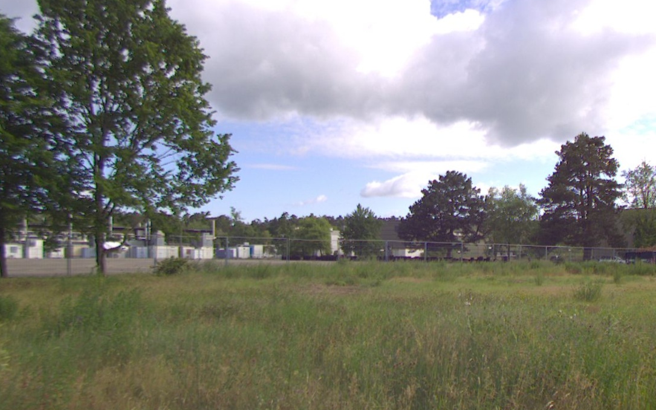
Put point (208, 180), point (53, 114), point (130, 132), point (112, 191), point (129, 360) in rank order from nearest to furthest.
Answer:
1. point (129, 360)
2. point (112, 191)
3. point (53, 114)
4. point (130, 132)
5. point (208, 180)

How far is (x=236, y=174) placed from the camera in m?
26.2

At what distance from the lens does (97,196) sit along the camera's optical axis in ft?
68.2

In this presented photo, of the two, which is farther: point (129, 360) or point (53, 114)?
point (53, 114)

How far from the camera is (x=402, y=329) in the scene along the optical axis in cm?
752

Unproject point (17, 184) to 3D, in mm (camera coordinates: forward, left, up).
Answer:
(25189, 11916, 681)

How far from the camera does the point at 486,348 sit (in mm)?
6282

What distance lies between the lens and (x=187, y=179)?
26414mm

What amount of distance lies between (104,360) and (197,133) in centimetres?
1642

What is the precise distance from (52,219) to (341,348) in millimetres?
21608

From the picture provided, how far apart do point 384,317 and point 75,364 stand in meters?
4.95

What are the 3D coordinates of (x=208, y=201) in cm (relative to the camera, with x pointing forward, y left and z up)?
(2696, 507, 11)

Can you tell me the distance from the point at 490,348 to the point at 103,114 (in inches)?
839

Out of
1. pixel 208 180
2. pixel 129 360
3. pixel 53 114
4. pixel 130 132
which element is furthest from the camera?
pixel 208 180

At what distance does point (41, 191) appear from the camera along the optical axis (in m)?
22.6

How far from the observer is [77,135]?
22.4 m

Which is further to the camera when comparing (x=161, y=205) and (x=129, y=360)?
(x=161, y=205)

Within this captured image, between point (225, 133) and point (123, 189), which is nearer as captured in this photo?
point (123, 189)

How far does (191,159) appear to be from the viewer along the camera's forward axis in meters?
27.5

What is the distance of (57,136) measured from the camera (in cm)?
2578

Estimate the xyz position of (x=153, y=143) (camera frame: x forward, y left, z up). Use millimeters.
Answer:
(28148, 7590, 2542)

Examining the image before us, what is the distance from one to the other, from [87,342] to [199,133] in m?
17.8

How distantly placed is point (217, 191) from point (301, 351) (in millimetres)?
19581
